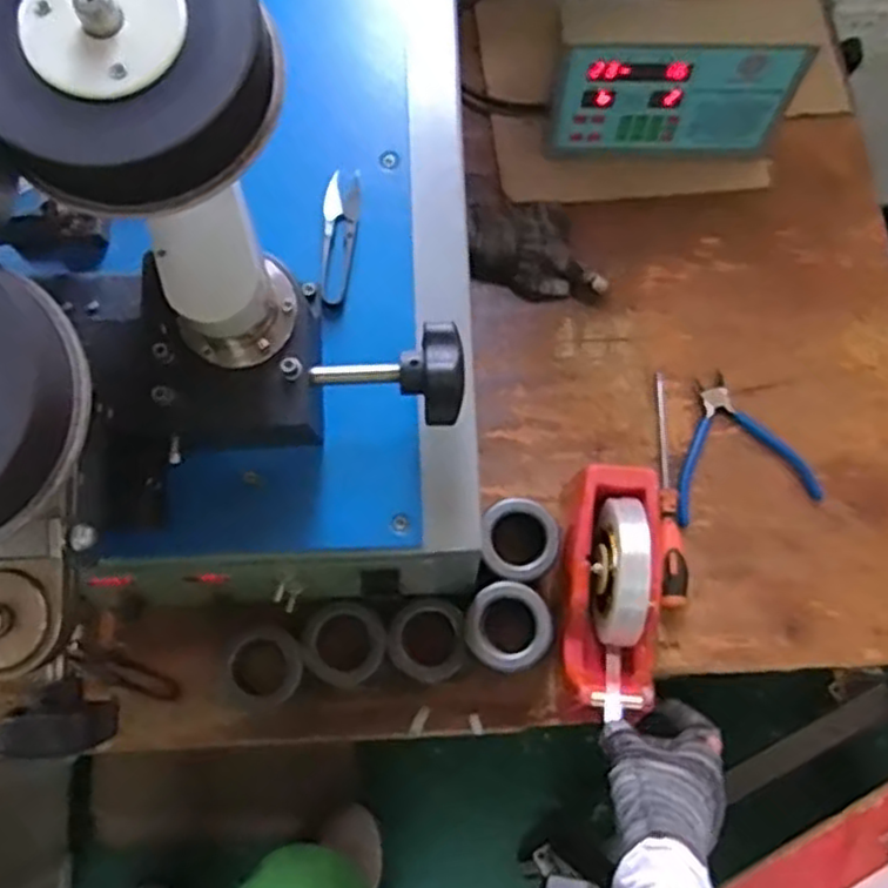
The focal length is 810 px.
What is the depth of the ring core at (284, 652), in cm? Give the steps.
Edges: (263, 625), (263, 709)
Real size parallel to the image plane ≈ 7.1 cm
Size in the image = 709 - 625 = 84 px
Distance from the camera = focal length * real size / size in the image = 810 * 7.1 / 84 = 68.5 cm
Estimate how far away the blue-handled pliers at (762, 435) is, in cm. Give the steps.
Edges: (699, 392), (822, 500)
Real size parallel to the image plane ≈ 15.2 cm
Size in the image = sqrt((822 - 699)^2 + (500 - 392)^2) = 164 px
Distance from the camera = focal length * real size / size in the image = 810 * 15.2 / 164 = 75.1 cm
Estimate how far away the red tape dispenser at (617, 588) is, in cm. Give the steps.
Edges: (616, 466), (601, 708)
Real size parallel to the image plane ≈ 19.4 cm
Size in the image = sqrt((616 - 601)^2 + (708 - 466)^2) = 242 px
Distance from the camera = focal length * real size / size in the image = 810 * 19.4 / 242 = 64.9 cm
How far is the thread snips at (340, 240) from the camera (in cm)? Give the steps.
Edges: (344, 173), (331, 311)
Real size parallel to the image plane ≈ 9.9 cm
Size in the image = sqrt((344 - 331)^2 + (311 - 173)^2) = 139 px
Distance from the camera = focal length * real size / size in the image = 810 * 9.9 / 139 = 57.7 cm
